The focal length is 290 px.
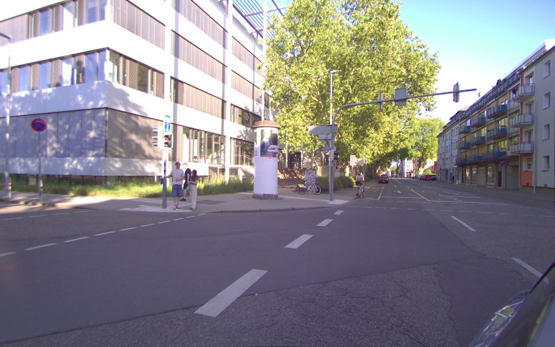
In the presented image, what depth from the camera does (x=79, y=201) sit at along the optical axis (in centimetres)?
1243

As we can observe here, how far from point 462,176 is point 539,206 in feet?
158

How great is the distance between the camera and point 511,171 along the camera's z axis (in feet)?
117

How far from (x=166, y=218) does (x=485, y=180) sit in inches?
1934

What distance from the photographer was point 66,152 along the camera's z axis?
19963mm

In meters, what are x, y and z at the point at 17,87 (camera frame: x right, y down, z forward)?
(-19.95, -6.19, 22.32)

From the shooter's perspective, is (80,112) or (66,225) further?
(80,112)

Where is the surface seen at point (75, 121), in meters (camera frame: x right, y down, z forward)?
(-13.56, -3.19, 19.59)

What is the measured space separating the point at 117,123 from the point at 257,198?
445 inches

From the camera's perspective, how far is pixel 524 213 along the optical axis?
1128 cm

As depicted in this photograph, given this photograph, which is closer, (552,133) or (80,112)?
(80,112)

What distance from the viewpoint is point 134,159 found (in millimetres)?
20475

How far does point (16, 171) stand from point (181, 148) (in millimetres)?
12082

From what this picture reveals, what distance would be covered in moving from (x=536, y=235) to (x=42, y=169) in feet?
88.1

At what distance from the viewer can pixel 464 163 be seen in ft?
180

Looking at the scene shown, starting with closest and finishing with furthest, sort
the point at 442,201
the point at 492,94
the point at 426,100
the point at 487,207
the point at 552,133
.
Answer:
1. the point at 487,207
2. the point at 442,201
3. the point at 426,100
4. the point at 552,133
5. the point at 492,94

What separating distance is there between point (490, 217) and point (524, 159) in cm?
2797

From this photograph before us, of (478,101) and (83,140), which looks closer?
(83,140)

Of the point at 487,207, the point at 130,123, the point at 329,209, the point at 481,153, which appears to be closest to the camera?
the point at 329,209

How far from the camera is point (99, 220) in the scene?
8263 mm

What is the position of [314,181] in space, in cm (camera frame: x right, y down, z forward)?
(285, 78, 2013)

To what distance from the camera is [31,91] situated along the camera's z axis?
2124cm

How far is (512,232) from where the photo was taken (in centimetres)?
747
